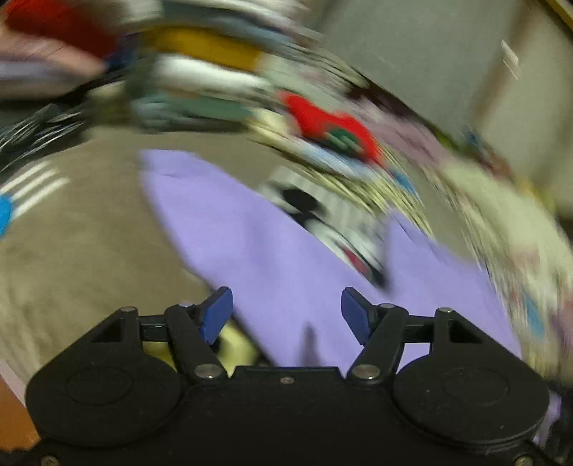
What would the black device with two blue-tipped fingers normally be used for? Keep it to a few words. Grasping and picking up objects
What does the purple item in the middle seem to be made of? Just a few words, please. Soft fabric
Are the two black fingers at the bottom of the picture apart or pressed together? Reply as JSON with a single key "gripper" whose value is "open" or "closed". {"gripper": "open"}
Find the depth of the lilac garment at pixel [272, 258]. Answer in cm. Answer in a sentence. From where the picture was taken, the lilac garment at pixel [272, 258] is about 23.3 cm away.
I want to know how far the brown patterned bed cover at pixel [79, 237] is from the camera. Answer in cm. Answer in a sentence. The camera sees the brown patterned bed cover at pixel [79, 237] at a depth of 16.4 cm.
